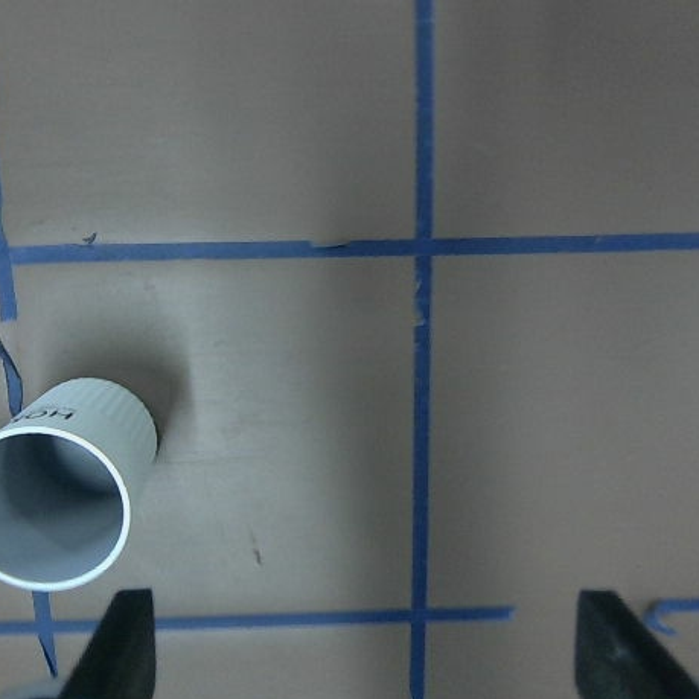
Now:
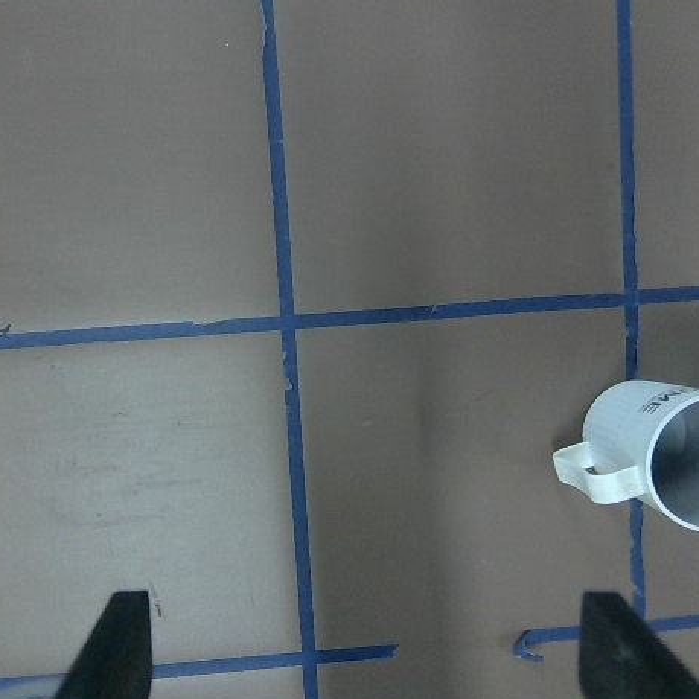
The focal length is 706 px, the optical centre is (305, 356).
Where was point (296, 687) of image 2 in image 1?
[402, 644]
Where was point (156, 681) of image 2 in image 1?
[249, 630]
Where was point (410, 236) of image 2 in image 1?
[583, 146]
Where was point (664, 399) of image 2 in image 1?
out of view
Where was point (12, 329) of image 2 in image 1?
[99, 239]
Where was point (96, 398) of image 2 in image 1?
[196, 323]
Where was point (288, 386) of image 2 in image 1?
[419, 321]
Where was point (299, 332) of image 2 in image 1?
[436, 259]
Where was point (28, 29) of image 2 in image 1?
out of view
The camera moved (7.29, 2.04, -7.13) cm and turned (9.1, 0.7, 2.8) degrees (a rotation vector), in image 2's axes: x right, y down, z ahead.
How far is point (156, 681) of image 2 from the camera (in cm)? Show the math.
Same point in image 1: (249, 630)
Lens distortion: small
Corrected for the turn = (249, 630) rotated by (-9.1, -0.7, -2.8) degrees = (253, 772)
Parallax in x = 253 - 156 = 97 px
Pixels from centre = 253 - 305 = -52 px
Depth = (focal length * move right - pixels from centre * move ahead) / parallax = (706 * 7.29 - (-52) * (-7.13)) / 97 = (5146.74 - 370.76) / 97 = 4775.98 / 97 = 49.2 cm
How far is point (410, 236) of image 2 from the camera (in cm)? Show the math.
Same point in image 1: (583, 146)
Lens distortion: small
Corrected for the turn = (583, 146) rotated by (-9.1, -0.7, -2.8) degrees = (556, 252)
Parallax in x = 556 - 410 = 146 px
Pixels from centre = 556 - 305 = 251 px
Depth = (focal length * move right - pixels from centre * move ahead) / parallax = (706 * 7.29 - 251 * (-7.13)) / 146 = (5146.74 - (-1789.63)) / 146 = 6936.37 / 146 = 47.5 cm
